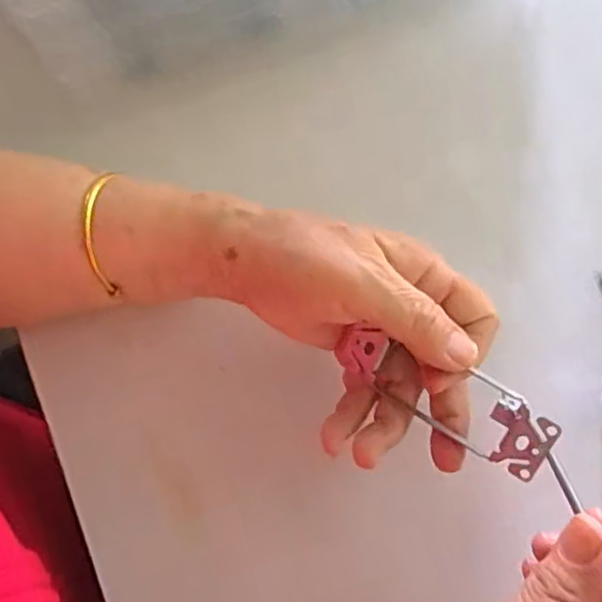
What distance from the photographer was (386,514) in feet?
1.07

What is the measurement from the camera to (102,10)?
1.133 feet

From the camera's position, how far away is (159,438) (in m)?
0.38

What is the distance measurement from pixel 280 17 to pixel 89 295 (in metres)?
0.20

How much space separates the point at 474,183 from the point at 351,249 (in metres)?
0.15

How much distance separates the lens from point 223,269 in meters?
0.32

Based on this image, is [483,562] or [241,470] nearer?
[483,562]

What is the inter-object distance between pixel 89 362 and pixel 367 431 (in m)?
0.18

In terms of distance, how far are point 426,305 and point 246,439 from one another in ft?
0.49

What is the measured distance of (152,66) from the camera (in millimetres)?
390

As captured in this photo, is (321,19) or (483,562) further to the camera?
(321,19)

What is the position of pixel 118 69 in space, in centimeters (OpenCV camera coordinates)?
(-10.7, -13.9, 38.8)

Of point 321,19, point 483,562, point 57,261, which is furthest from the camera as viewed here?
point 321,19

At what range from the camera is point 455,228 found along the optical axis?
0.39m

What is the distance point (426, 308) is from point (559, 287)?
0.14 meters

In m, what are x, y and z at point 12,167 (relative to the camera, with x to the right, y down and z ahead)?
(-0.144, -0.068, 0.335)

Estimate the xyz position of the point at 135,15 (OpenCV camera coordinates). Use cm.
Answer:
(-8.9, -15.8, 35.6)

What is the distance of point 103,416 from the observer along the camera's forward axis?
15.11 inches

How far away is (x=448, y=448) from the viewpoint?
11.87 inches

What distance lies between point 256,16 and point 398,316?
0.718 feet

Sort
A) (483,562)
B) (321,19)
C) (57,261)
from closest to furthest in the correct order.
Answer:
1. (483,562)
2. (57,261)
3. (321,19)

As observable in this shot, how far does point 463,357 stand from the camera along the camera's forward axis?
27.8cm
